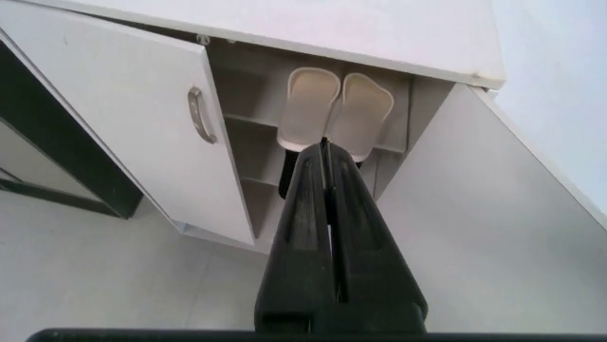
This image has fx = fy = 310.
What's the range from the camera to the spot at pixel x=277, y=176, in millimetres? Maybe 691 millimetres.
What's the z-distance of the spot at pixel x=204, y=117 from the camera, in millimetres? It's about 428 millimetres away.
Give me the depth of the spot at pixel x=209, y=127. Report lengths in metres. 0.446 metres.
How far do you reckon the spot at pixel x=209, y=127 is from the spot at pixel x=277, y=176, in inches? I get 10.6 inches.
